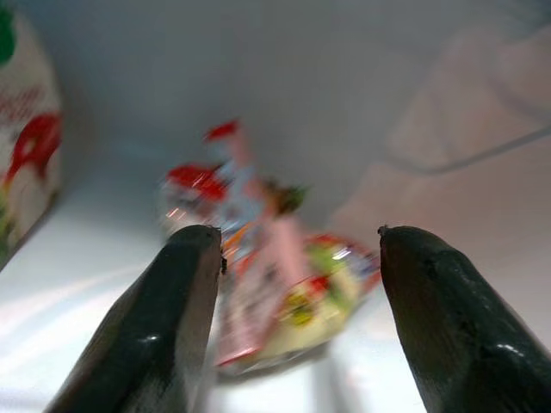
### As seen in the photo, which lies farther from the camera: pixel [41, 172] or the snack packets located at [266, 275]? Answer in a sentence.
Pixel [41, 172] is further.

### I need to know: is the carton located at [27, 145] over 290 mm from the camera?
no

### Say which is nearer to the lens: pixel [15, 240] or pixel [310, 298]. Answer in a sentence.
I'd say pixel [310, 298].

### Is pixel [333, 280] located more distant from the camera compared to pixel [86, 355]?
yes

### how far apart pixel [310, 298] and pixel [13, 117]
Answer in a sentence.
That's roughly 134 mm.

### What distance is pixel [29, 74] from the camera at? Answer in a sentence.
It's roughly 139 mm from the lens.

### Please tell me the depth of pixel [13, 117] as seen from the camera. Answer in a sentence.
I'd estimate 136 mm.

